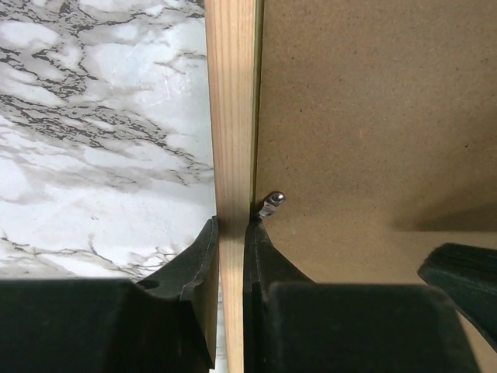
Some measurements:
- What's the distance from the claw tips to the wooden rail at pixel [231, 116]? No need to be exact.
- Approximately 59 millimeters
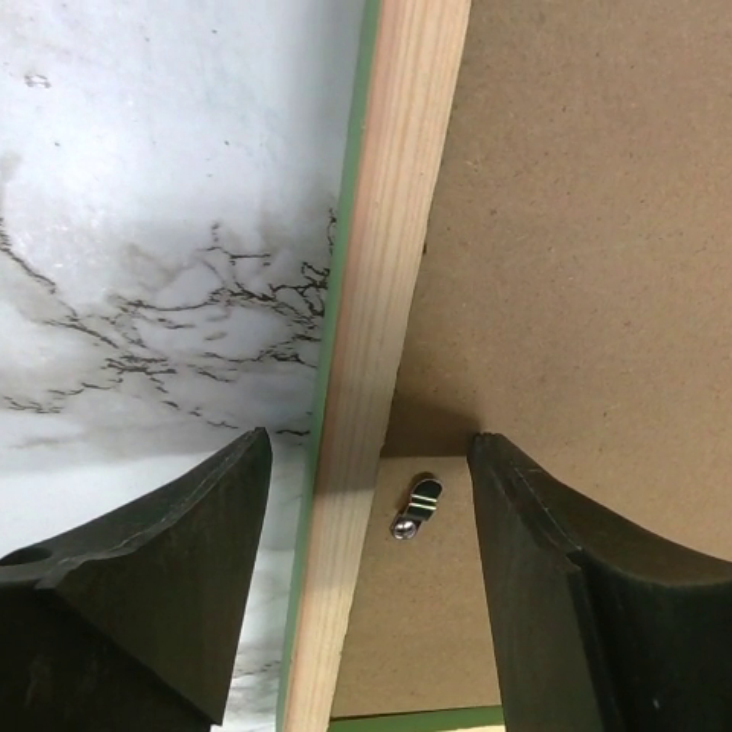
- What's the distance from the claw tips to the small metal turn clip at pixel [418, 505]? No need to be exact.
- Approximately 29 millimeters
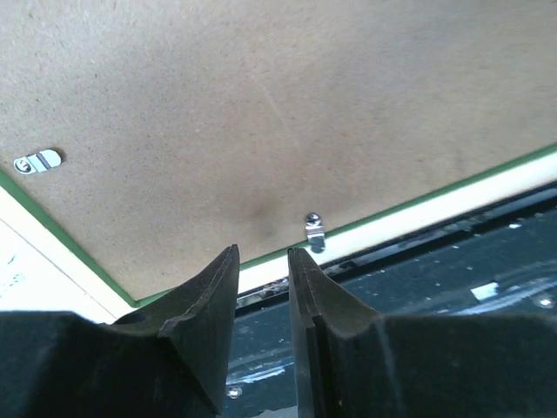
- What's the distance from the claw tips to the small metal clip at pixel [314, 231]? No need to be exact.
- Approximately 31 millimeters
